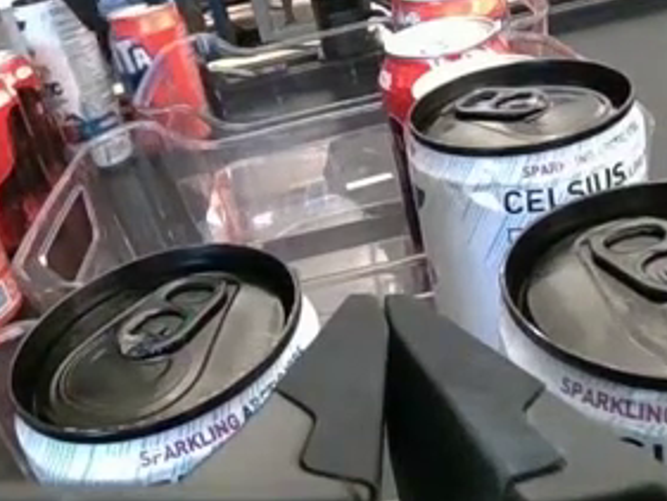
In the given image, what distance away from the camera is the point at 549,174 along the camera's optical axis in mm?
166

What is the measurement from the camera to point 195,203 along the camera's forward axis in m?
0.453

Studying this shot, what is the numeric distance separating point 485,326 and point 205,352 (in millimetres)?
83

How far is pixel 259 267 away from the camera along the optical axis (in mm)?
150

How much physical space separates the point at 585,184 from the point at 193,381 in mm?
95

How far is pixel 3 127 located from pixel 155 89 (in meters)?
0.142

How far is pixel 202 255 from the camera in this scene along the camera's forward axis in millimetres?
156

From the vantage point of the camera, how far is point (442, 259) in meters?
0.193

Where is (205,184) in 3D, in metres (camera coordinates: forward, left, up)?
(0.459, 0.078, 0.041)

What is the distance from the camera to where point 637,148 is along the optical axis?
6.95 inches

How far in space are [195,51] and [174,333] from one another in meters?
0.621

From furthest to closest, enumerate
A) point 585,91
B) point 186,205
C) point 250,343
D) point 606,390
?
point 186,205 > point 585,91 > point 250,343 > point 606,390

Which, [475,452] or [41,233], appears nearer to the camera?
[475,452]

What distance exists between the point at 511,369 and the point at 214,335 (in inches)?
2.62

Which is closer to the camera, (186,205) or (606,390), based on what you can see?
(606,390)

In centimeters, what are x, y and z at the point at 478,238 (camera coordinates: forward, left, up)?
(17.8, -3.3, 0.3)

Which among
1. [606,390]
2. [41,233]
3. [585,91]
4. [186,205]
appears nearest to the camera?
[606,390]

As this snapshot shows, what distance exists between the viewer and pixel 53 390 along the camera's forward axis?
5.22 inches

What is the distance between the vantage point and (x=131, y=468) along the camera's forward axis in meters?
0.117

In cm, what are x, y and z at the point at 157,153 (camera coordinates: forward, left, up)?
(43.4, 10.1, 5.6)

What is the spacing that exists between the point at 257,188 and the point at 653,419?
1.362 feet

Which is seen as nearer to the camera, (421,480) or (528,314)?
(421,480)

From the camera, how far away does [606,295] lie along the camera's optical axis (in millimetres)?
121
